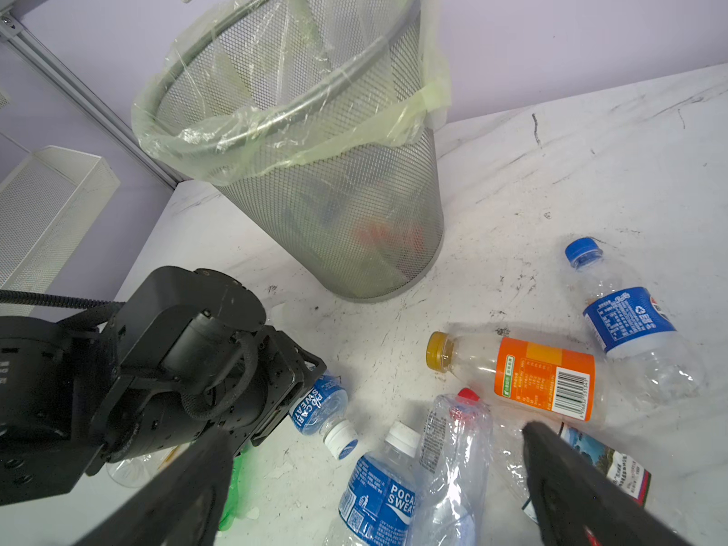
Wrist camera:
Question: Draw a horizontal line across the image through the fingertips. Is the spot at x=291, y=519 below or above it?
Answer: Below.

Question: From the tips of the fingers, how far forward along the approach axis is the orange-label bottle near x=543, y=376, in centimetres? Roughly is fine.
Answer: 13 cm.

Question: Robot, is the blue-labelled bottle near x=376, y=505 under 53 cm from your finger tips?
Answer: Yes.

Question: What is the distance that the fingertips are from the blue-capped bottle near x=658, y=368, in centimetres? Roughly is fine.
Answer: 28 cm.

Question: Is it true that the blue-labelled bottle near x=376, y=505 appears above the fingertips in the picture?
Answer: No.

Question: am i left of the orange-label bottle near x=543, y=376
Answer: Yes.

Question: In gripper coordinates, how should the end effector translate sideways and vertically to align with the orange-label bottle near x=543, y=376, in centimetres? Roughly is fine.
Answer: Right by 15 cm and down by 11 cm.

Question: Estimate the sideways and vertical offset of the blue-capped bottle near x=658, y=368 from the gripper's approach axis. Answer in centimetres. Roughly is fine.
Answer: Right by 23 cm and down by 10 cm.

